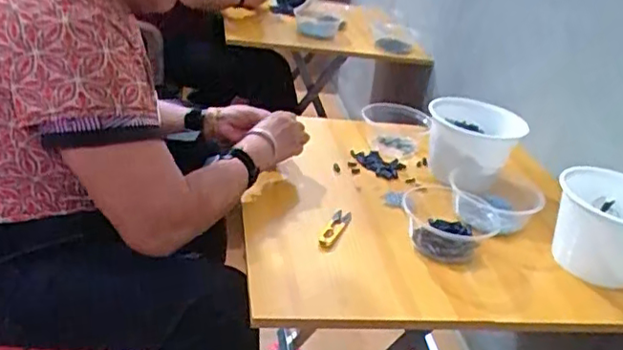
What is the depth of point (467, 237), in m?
0.88
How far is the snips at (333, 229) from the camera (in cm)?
87.8
